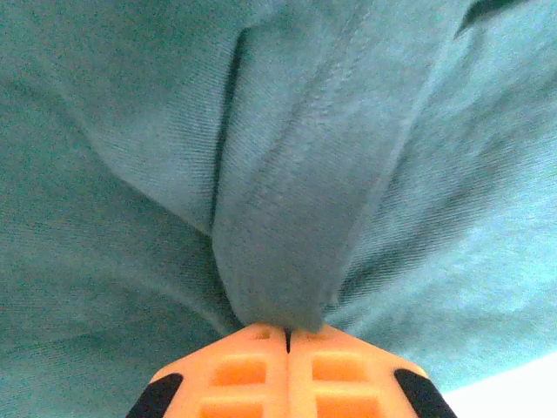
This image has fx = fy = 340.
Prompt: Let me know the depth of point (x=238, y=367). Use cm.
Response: 7.2 centimeters.

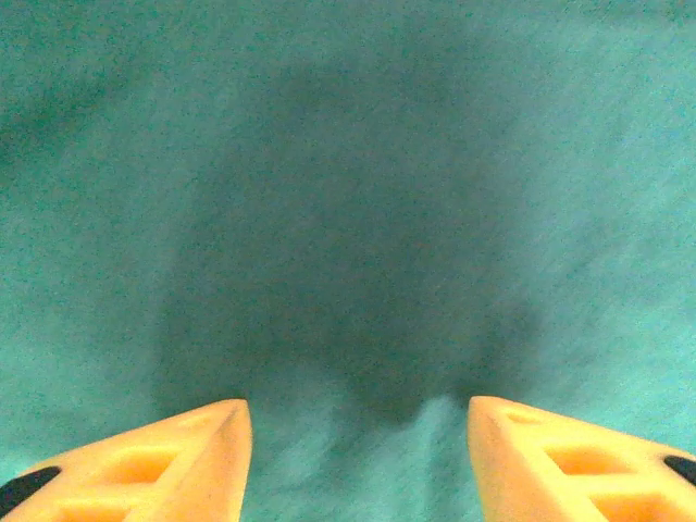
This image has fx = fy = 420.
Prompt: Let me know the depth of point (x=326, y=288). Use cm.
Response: 9.8 centimeters.

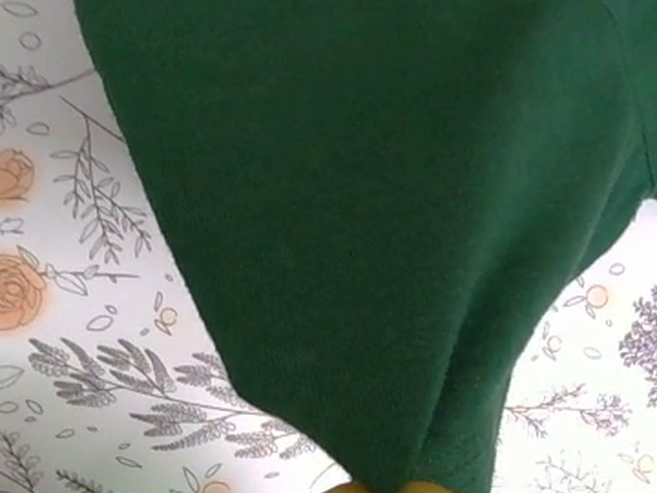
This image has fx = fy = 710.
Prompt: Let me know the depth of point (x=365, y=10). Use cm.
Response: 25.3 centimeters.

